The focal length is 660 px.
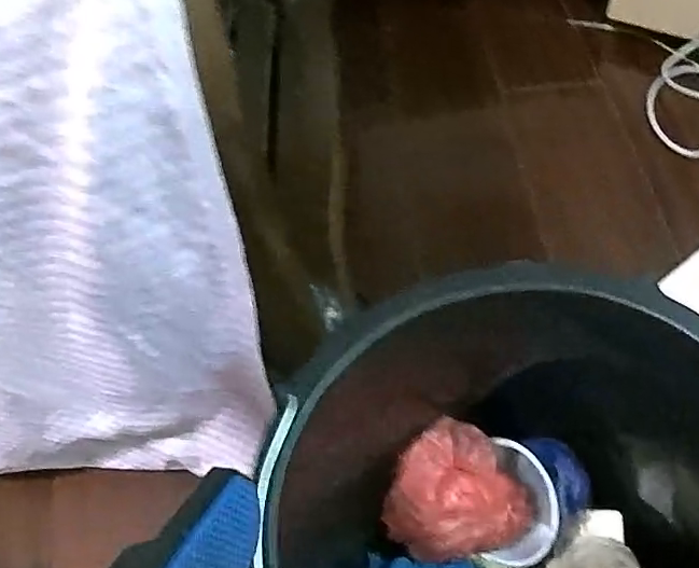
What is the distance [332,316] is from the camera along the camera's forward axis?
0.471 metres

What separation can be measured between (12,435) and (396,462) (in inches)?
12.51

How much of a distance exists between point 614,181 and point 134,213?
49.9 cm

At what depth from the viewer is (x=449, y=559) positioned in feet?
1.231

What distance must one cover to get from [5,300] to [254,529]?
0.922 ft

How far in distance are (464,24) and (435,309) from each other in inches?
23.49

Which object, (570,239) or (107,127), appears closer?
(107,127)

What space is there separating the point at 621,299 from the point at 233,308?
0.193 meters

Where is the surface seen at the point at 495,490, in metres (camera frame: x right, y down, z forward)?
(0.083, 0.123, 0.373)

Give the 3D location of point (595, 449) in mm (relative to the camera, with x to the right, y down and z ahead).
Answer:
(155, 109, 398)

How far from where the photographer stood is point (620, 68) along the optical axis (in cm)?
70.6

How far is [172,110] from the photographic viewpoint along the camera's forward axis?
239 mm

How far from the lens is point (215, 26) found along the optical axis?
23.6 cm

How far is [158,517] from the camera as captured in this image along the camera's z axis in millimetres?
513

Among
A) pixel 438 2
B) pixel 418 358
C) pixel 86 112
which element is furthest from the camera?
pixel 438 2

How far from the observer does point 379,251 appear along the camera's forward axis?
614 mm

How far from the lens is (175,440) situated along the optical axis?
19.02 inches

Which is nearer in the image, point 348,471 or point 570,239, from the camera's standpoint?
point 348,471

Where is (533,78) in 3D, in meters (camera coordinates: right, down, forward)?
(0.204, -0.238, 0.714)

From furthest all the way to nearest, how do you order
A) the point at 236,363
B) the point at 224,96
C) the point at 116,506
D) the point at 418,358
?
the point at 116,506
the point at 236,363
the point at 418,358
the point at 224,96

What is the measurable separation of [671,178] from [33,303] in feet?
1.914

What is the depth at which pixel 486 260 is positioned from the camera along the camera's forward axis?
1.943 ft

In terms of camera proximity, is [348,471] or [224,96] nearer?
[224,96]
